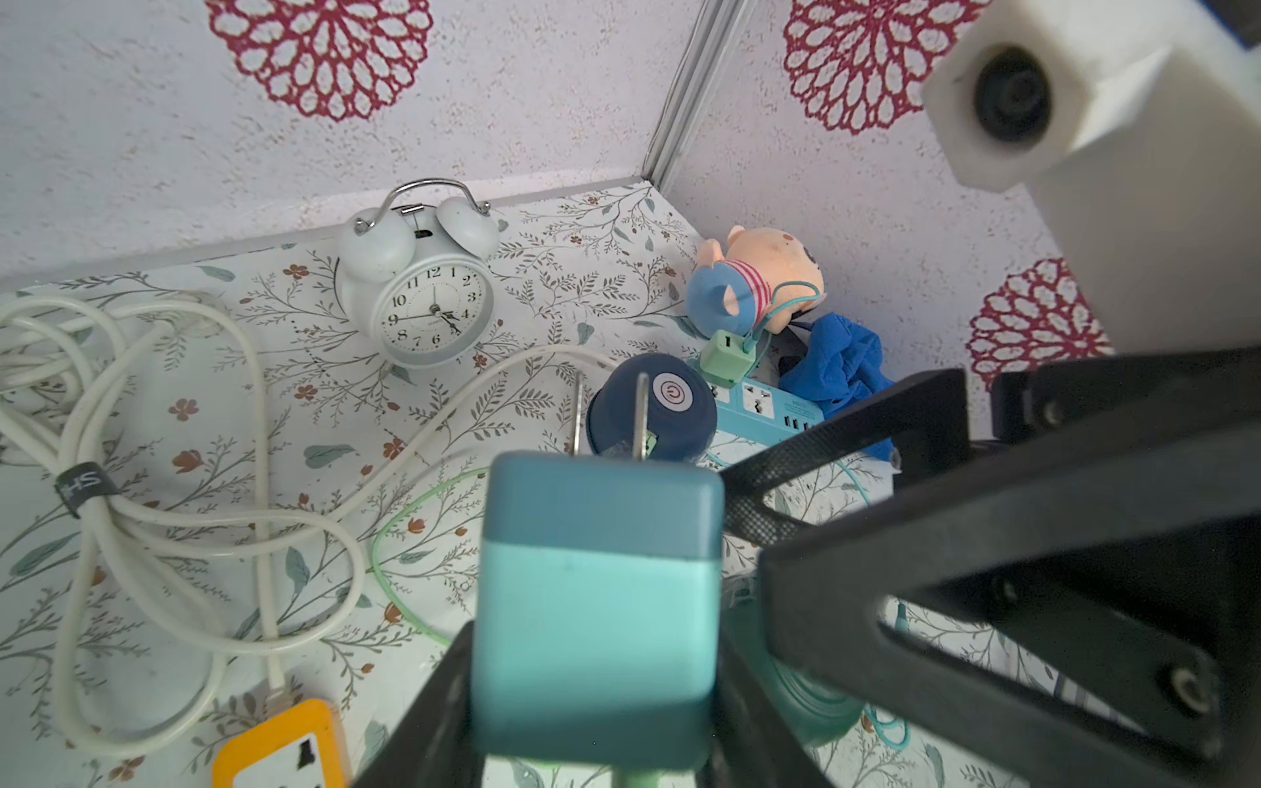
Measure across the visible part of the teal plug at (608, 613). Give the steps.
Physical span ≈ 4.0 cm
Endpoints: (477, 603), (718, 622)
Span in pixels = √((718 − 477)² + (622 − 603)²) = 242 px
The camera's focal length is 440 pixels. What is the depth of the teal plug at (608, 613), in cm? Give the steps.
Distance = focal length × physical span ÷ span in pixels = 440 × 4.0 ÷ 242 = 7.3 cm
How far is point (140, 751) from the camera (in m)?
0.218
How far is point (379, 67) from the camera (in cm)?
38.9
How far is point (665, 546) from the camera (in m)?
0.073
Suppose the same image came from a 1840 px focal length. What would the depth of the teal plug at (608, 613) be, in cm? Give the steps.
Distance = focal length × physical span ÷ span in pixels = 1840 × 4.0 ÷ 242 = 30.4 cm
